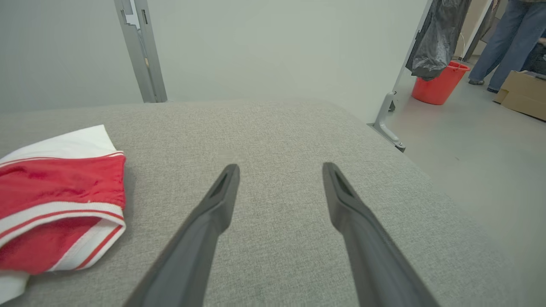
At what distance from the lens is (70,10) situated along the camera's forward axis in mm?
499

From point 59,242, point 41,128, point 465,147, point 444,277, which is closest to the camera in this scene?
point 59,242

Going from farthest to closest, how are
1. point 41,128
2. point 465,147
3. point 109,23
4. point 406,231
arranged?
1. point 465,147
2. point 109,23
3. point 41,128
4. point 406,231

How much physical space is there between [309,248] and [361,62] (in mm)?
868

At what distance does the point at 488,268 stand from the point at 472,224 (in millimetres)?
55

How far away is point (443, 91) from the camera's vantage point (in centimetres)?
156.4

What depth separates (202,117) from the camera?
14.13 inches

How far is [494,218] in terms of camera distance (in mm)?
772

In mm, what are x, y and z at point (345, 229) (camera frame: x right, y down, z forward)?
(27, 28, 78)

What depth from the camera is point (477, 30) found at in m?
2.392

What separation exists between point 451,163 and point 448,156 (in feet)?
0.236

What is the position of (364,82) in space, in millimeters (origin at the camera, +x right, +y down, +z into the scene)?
(405, -309, 918)

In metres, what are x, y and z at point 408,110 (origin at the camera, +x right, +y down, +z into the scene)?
(1.013, -0.320, 1.558)

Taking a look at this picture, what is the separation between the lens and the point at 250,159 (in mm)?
276

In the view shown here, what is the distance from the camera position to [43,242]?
0.136 meters

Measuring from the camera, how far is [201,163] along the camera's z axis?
0.857ft

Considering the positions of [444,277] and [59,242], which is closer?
[59,242]

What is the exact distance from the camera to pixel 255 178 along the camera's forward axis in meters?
0.250

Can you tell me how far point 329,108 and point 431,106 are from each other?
166.0 centimetres

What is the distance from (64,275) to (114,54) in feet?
2.109

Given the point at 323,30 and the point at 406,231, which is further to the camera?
the point at 323,30

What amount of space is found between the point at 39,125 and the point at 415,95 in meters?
2.174

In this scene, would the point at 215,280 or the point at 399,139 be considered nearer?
the point at 215,280
